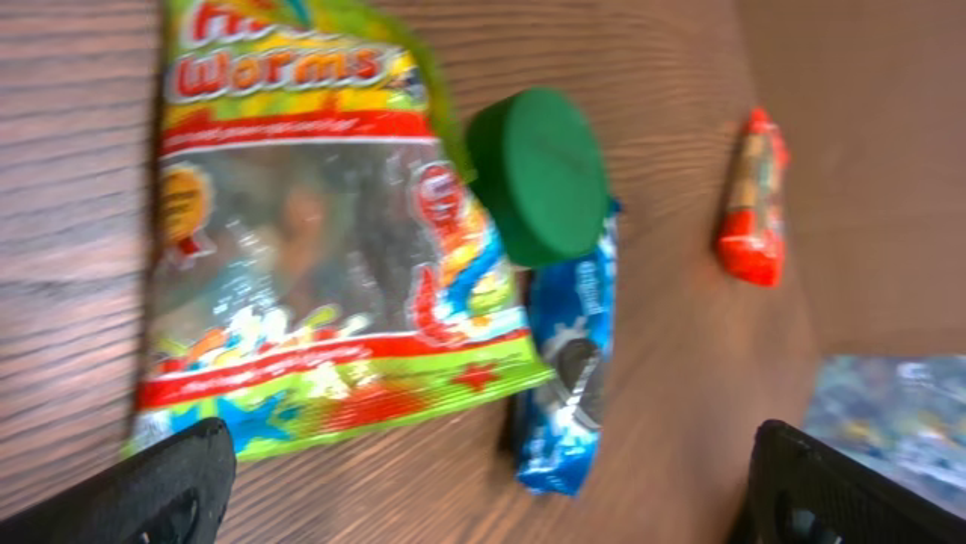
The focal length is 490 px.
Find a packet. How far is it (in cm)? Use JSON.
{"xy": [337, 319], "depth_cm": 16.3}
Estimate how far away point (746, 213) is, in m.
0.529
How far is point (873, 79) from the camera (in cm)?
68.1
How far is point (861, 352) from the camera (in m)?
0.782
